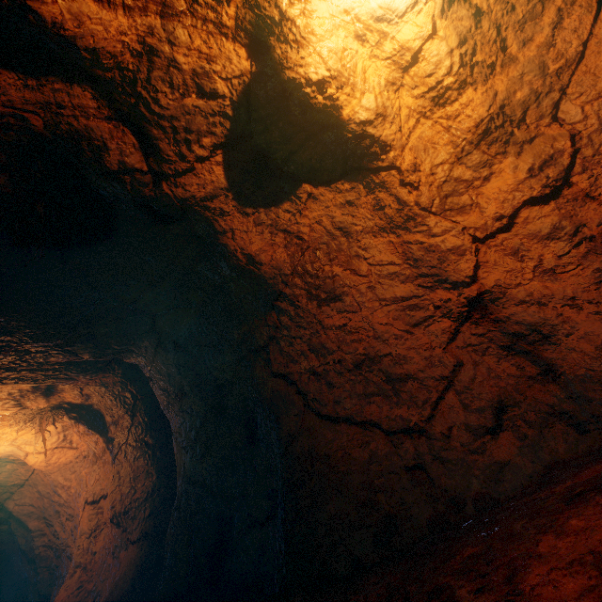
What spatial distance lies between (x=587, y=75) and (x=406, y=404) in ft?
13.6

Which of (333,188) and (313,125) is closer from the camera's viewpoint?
(313,125)

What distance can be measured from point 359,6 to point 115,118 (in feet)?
9.26

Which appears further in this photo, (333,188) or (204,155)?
(333,188)

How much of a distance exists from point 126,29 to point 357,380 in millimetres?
4488

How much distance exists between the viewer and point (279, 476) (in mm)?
4098

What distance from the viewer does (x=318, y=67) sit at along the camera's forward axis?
3115 mm

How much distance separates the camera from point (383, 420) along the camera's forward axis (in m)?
3.69

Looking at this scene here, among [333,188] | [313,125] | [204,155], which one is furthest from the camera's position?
[333,188]

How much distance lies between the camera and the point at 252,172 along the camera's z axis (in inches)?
167

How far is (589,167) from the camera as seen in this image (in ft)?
10.7

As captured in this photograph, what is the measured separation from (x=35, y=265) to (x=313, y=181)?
438 centimetres

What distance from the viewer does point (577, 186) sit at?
328 cm

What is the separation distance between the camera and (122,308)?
5965 millimetres

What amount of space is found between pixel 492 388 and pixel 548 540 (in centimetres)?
185

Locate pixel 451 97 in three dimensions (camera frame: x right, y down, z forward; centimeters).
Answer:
(167, -226, 333)

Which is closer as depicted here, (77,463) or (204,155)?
(204,155)

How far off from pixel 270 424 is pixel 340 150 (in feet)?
12.9

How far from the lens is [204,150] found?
3824mm

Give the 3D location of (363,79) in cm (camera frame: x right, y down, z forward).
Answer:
(70, -248, 338)

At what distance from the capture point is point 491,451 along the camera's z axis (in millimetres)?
2984

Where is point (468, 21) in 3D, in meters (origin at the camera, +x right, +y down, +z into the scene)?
(1.76, -2.94, 3.16)

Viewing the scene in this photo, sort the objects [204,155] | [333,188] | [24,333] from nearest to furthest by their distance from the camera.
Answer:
[204,155]
[333,188]
[24,333]
